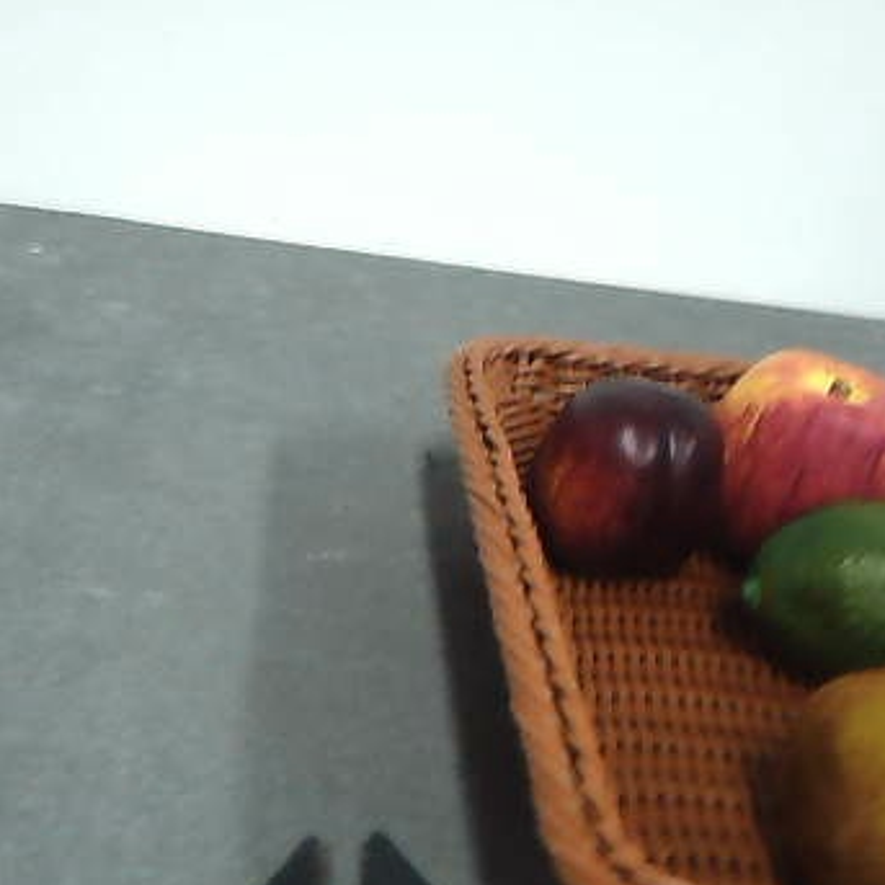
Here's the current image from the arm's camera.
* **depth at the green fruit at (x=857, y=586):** 34.1 centimeters.
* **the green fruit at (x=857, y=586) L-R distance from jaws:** 14.7 centimeters right.
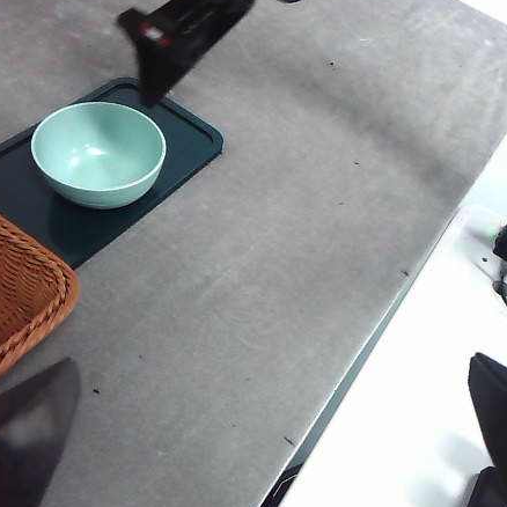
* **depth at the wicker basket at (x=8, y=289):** 44.2 centimeters.
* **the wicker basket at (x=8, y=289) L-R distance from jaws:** 22.5 centimeters left.
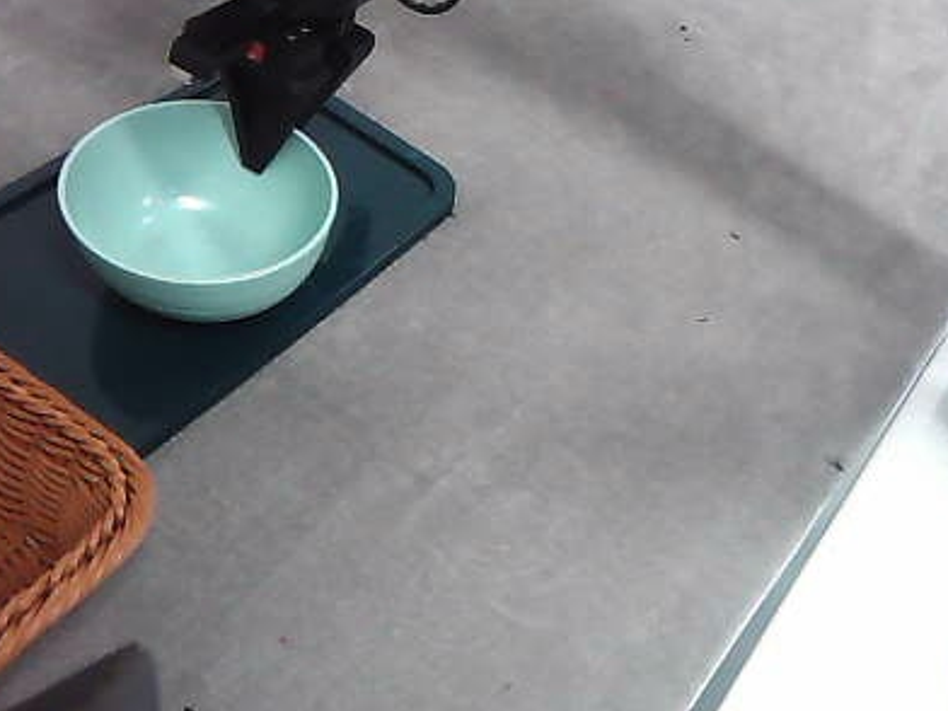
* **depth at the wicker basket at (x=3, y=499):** 44.2 centimeters.
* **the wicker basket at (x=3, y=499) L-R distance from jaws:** 22.7 centimeters left.
